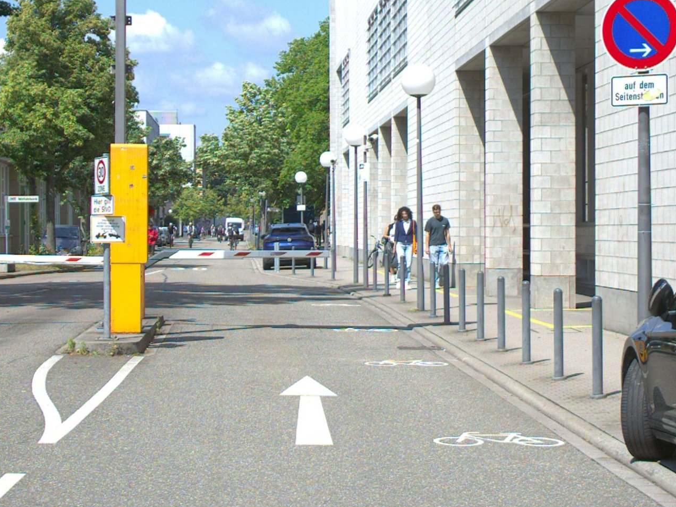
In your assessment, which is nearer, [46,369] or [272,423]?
[272,423]

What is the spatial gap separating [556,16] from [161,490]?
66.2 feet

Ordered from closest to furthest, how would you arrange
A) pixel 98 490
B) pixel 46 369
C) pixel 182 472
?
1. pixel 98 490
2. pixel 182 472
3. pixel 46 369

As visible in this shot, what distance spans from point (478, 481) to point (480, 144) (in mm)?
29554

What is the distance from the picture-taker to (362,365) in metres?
19.1

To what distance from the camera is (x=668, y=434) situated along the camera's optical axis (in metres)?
11.0

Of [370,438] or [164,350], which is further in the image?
[164,350]

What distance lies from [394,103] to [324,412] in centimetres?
4807

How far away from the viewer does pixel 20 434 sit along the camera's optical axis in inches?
497

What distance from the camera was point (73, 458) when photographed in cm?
1144

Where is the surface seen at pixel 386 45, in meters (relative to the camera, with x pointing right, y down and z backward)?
(1.77, -7.59, -66.68)

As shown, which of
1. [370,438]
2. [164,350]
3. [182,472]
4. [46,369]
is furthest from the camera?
[164,350]

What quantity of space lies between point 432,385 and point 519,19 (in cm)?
1698

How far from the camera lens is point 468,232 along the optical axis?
40.4 m

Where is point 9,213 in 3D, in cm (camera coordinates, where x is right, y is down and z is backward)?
(-1323, -160, -7259)

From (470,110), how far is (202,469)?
29478 mm

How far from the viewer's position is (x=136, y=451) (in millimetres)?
11777

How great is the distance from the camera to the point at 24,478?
10.5 meters

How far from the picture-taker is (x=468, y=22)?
40.0 metres

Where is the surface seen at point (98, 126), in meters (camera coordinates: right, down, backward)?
(-8.03, -4.24, -60.32)

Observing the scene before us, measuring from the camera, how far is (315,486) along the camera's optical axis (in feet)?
34.5

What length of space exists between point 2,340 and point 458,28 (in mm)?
22187

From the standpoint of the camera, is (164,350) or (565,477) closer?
(565,477)
